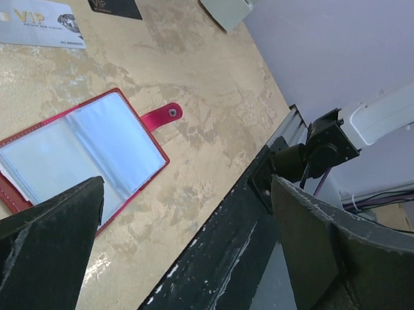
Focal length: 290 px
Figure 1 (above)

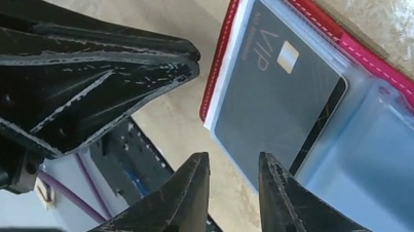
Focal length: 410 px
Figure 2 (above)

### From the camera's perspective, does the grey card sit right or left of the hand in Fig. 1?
Left

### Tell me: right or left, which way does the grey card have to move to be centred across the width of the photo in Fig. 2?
Left

